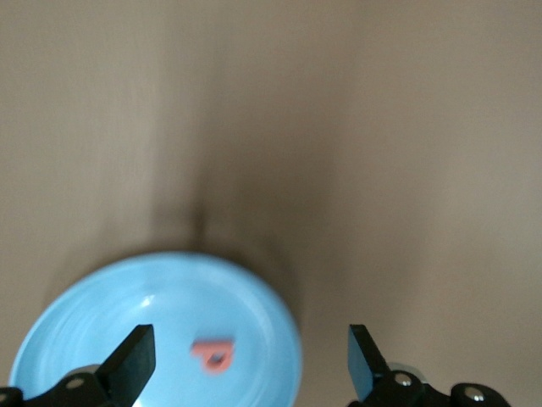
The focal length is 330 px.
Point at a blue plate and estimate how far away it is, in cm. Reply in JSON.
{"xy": [201, 301], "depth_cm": 24.9}
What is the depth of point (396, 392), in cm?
9.8
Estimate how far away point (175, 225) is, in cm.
24.1
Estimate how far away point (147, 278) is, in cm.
23.3
